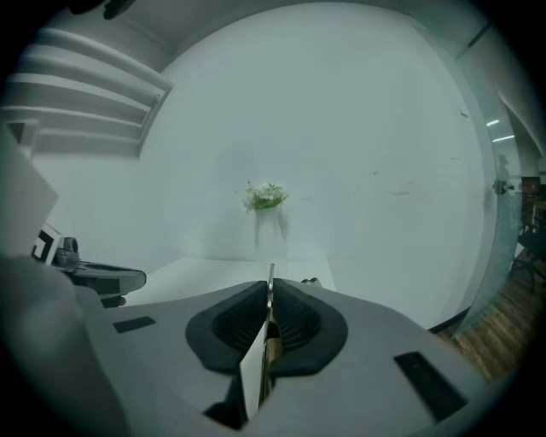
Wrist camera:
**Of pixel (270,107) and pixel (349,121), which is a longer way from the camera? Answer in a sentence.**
Between pixel (349,121) and pixel (270,107), the one that lies farther from the camera is pixel (270,107).

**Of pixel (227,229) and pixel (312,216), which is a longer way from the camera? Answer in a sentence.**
Between pixel (312,216) and pixel (227,229), the one that lies farther from the camera is pixel (227,229).

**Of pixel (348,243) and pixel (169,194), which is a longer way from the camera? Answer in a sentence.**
Between pixel (169,194) and pixel (348,243), the one that lies farther from the camera is pixel (169,194).

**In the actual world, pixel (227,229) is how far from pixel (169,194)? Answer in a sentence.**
From pixel (227,229) to pixel (169,194) it is 476mm.

